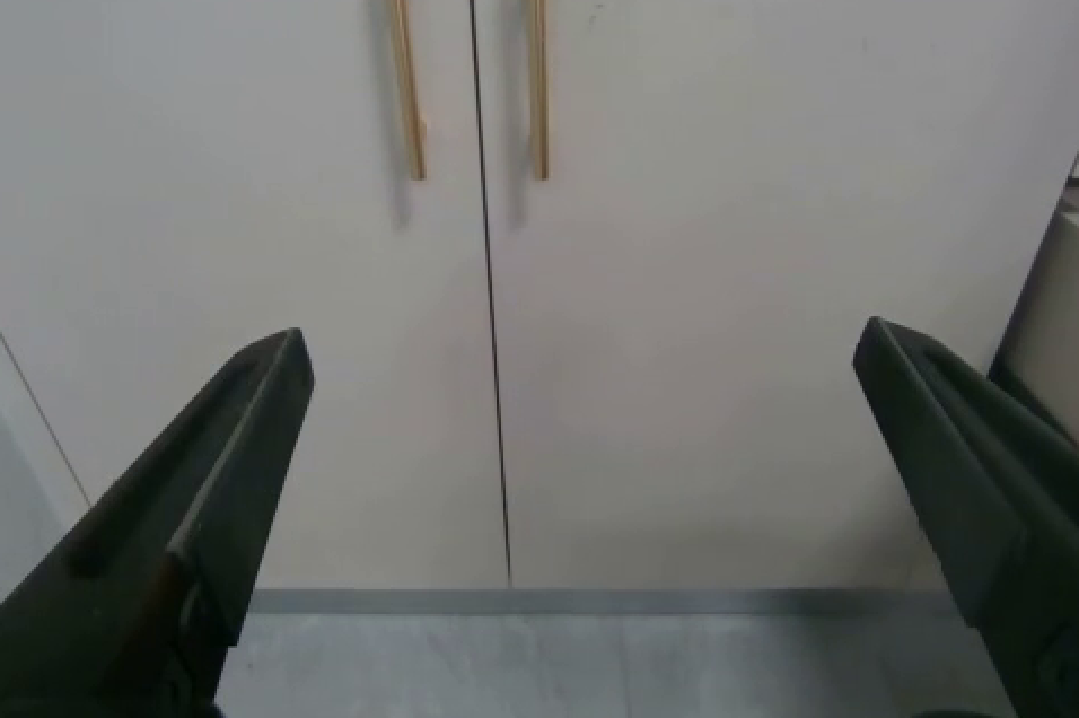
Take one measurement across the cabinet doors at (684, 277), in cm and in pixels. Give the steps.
Physical span ≈ 40.1 cm
Edge pixels: (495, 277), (1023, 277)
Span in pixels = 1023 - 495 = 528 px
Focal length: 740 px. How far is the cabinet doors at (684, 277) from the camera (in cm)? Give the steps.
Distance from the camera = focal length * physical span / span in pixels = 740 * 40.1 / 528 = 56.2 cm
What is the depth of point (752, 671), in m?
0.82
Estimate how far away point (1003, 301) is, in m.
0.57
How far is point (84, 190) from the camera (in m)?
0.51
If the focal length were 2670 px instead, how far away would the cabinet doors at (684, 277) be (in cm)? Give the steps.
Distance from the camera = focal length * physical span / span in pixels = 2670 * 40.1 / 528 = 202.8 cm
